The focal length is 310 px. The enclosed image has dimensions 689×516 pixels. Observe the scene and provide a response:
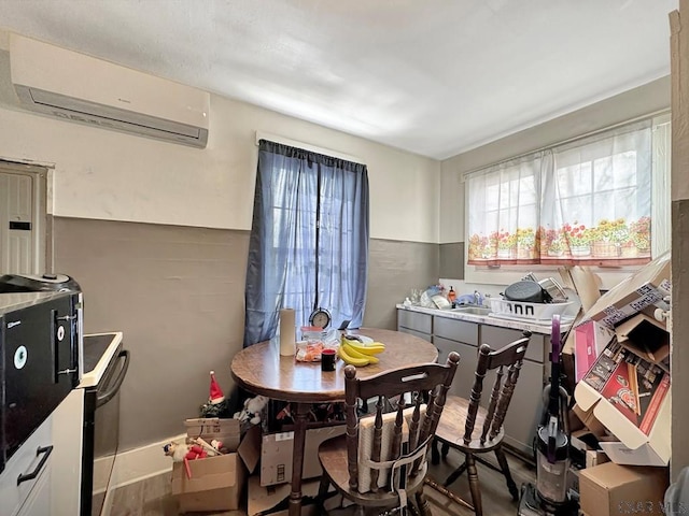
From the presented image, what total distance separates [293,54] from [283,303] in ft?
5.48

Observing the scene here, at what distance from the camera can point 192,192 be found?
83.4 inches

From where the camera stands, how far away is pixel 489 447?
4.70 feet

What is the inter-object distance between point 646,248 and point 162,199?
3.17m

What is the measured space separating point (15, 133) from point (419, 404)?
243cm

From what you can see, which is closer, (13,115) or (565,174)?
(13,115)

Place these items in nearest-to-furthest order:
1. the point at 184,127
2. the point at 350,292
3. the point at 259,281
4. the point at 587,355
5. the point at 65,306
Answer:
the point at 65,306, the point at 587,355, the point at 184,127, the point at 259,281, the point at 350,292

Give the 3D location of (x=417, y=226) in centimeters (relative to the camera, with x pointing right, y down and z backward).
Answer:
(80, -35, -338)

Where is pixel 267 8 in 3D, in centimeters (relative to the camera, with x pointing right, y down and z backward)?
(-36, -118, -145)

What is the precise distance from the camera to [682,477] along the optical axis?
75cm

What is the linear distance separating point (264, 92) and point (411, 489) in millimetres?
2437

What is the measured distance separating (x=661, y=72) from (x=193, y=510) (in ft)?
12.1

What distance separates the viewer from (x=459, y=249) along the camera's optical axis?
328cm

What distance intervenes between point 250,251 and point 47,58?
1.43 meters

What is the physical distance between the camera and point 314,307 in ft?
8.41

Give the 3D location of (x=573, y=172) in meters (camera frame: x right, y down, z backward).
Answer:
(1.77, -0.66, -2.37)

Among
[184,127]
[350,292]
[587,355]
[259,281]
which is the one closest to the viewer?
[587,355]

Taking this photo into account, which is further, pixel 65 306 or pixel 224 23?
pixel 224 23

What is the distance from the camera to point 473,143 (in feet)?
10.1

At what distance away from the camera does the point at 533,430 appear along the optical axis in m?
1.99

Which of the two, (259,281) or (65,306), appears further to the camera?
(259,281)

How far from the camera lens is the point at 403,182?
3.27 meters

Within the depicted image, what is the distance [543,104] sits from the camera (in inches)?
91.0
